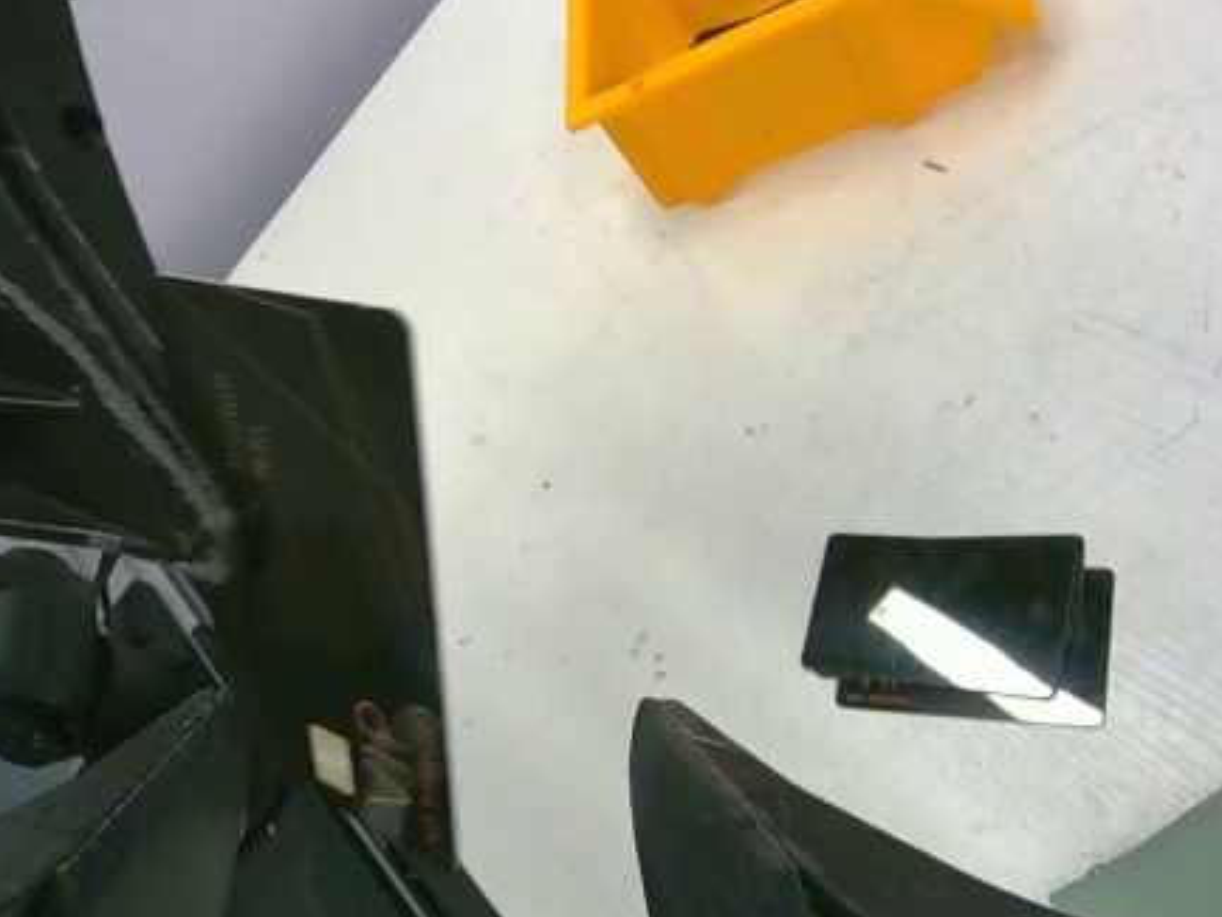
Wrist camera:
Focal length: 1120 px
(1) How long is it, the black credit card seen at (x=910, y=610)?
[A] 47 mm [B] 84 mm
Solution: [B] 84 mm
(2) What's the actual width across the black credit card seen at (x=910, y=610)?
[A] 29 mm [B] 53 mm
Solution: [B] 53 mm
(3) What is the depth value of the orange plastic bin seen at (x=740, y=32)?
[A] 443 mm [B] 969 mm [C] 2116 mm
Solution: [A] 443 mm
